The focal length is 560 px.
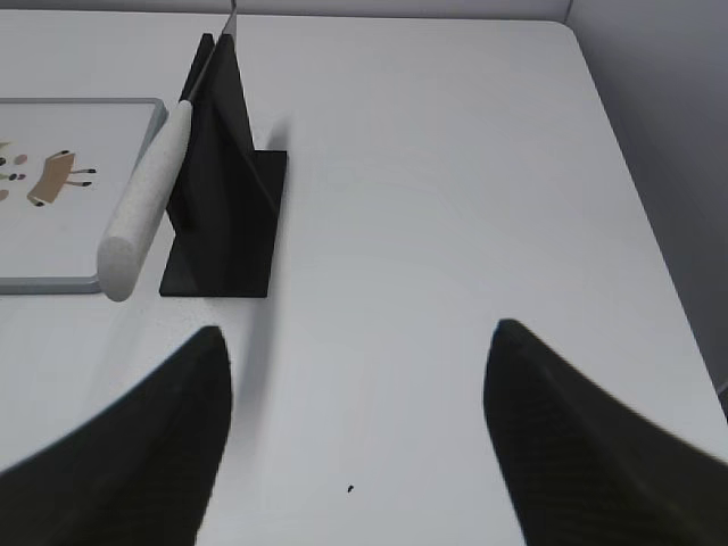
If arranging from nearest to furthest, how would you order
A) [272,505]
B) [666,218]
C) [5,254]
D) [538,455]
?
[538,455] → [272,505] → [5,254] → [666,218]

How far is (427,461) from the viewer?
338mm

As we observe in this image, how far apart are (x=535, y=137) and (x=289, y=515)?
382 mm

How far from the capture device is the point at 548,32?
24.86 inches

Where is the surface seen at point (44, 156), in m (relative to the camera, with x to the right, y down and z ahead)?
(-0.279, -0.083, 0.489)

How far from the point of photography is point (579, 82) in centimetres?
57.2

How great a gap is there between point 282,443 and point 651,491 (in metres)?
0.31

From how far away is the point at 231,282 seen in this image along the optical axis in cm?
41.2

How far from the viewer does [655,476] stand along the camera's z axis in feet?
0.22

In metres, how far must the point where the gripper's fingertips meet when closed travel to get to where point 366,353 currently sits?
0.26

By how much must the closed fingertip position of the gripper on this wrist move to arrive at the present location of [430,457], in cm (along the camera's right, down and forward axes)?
(4.0, 9.9, 21.8)

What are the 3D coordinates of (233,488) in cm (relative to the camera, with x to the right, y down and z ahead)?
(-7.7, 13.8, 32.7)

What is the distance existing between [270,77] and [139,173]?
0.32 m

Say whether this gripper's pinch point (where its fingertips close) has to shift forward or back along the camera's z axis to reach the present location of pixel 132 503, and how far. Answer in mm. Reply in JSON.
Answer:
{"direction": "back", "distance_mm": 49}

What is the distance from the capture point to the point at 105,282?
25.5cm

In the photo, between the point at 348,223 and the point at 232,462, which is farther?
the point at 348,223

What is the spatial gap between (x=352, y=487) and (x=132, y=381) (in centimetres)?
15.8

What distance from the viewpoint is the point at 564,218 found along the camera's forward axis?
457 millimetres

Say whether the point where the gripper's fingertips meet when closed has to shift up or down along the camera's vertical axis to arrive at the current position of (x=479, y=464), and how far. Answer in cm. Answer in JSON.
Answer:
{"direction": "down", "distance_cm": 10.2}

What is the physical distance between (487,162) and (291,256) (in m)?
0.20

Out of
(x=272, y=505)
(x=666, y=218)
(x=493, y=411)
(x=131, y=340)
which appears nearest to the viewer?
(x=493, y=411)

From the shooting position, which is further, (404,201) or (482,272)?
(404,201)

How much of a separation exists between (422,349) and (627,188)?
0.24 meters

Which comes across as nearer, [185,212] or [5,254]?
[185,212]

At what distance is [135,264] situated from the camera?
0.26 metres

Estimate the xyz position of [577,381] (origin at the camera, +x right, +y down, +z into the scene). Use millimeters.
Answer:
(35, 21, 92)

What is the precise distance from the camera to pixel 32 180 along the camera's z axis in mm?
470
